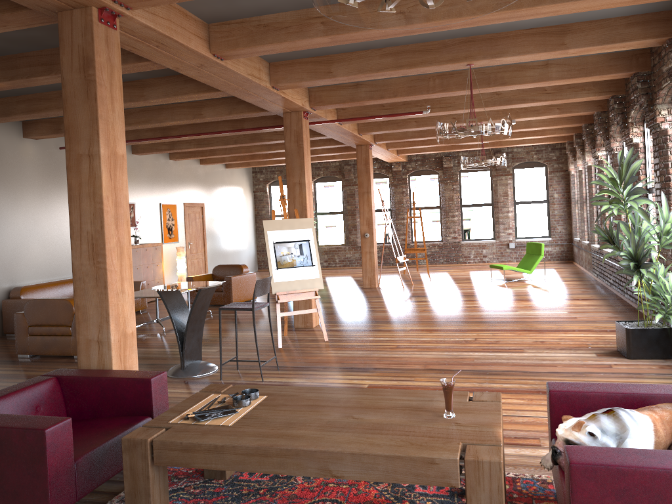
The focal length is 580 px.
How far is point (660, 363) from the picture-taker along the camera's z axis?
555cm

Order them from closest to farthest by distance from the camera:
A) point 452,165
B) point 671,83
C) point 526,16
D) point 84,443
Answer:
point 84,443 < point 526,16 < point 671,83 < point 452,165

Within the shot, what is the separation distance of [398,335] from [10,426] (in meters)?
5.18

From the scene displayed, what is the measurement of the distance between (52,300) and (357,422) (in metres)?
5.61

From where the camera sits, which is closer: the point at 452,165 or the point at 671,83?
the point at 671,83

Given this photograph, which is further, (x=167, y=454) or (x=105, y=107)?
(x=105, y=107)

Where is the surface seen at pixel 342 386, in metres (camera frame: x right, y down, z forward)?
(0.06, 1.48, 5.33)

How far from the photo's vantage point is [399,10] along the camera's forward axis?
243 cm

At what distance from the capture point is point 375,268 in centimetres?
1248

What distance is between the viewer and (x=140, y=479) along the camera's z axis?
2.75m

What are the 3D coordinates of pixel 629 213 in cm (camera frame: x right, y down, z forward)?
(290, -11, 576)

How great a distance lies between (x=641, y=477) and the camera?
6.83 feet

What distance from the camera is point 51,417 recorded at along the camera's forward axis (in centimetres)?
299

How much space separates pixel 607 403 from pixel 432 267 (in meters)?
13.7

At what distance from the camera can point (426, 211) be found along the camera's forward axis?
17.1m

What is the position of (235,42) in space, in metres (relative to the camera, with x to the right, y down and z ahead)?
(-0.92, -1.66, 5.28)

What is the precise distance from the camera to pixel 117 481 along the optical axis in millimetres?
3569

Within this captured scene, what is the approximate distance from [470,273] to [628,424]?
12152 mm

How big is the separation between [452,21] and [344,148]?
464 inches

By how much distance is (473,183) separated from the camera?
16.8 m

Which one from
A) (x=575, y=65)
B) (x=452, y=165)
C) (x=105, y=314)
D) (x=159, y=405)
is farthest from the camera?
(x=452, y=165)

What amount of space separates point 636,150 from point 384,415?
709 cm

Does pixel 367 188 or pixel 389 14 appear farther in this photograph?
pixel 367 188
